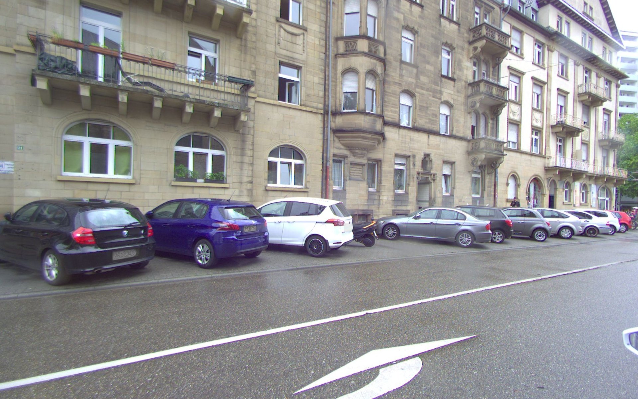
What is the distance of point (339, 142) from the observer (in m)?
16.7

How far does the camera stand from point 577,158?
101 ft

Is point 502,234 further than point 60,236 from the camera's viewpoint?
Yes

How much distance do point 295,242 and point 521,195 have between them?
2405cm

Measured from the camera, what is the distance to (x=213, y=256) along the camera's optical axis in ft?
23.4

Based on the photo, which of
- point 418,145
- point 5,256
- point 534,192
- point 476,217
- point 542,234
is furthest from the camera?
point 534,192

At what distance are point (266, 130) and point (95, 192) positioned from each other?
6857 mm

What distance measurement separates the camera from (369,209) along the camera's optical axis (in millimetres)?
17780

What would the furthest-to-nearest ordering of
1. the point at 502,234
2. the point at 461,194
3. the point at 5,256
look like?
the point at 461,194 → the point at 502,234 → the point at 5,256

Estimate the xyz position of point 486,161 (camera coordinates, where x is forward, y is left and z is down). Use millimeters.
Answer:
(23397, -11818, -2760)

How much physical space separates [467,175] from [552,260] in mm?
13783

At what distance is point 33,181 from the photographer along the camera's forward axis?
10103 mm

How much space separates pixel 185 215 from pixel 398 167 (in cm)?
1499

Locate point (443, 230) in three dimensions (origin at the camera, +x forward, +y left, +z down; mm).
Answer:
(12546, -4662, 1057)

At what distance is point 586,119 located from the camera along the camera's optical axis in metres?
32.7

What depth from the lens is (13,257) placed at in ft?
20.8

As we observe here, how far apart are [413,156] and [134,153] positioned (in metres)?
14.6

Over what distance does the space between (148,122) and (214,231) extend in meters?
6.91

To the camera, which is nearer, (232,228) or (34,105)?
(232,228)

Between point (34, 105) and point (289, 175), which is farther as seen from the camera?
point (289, 175)

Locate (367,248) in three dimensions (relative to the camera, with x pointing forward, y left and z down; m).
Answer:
(10.54, -1.49, 1.43)

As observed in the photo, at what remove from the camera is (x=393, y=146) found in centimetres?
1866

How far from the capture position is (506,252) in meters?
10.8
